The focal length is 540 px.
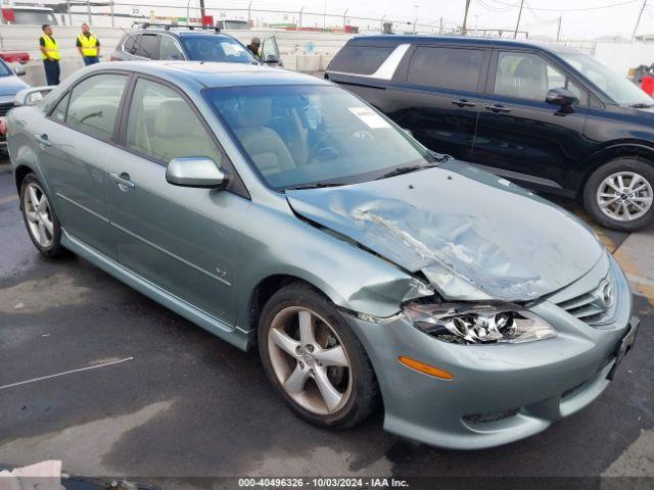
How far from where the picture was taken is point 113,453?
2441 mm

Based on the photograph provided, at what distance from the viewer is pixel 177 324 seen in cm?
353

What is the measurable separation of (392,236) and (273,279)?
63 cm

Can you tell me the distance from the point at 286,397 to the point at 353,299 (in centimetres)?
78

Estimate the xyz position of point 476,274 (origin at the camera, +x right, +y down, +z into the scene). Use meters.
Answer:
(0.64, 0.12, 2.29)

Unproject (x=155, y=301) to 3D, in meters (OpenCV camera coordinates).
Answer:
(-1.11, 0.37, 3.52)

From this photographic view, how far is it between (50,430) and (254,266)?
1245 mm

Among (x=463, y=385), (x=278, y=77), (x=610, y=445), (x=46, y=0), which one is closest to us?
(x=463, y=385)

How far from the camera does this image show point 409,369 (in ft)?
7.07

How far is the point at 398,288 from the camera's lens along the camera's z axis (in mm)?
2184

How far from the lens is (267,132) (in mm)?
3041

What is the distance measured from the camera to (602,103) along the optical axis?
5535 millimetres

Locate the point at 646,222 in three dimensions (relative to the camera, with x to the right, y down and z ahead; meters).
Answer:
(3.23, -0.23, 5.46)

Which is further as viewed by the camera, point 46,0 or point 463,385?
point 46,0

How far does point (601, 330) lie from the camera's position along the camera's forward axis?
7.64ft

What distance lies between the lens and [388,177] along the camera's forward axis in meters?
3.10

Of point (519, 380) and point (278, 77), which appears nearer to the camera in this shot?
point (519, 380)

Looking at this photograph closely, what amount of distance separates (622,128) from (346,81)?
344 cm

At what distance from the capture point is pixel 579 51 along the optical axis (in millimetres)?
6438

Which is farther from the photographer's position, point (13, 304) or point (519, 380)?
point (13, 304)

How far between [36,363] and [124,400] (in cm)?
70

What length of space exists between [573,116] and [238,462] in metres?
4.93

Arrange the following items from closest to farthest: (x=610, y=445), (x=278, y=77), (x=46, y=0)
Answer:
(x=610, y=445) < (x=278, y=77) < (x=46, y=0)
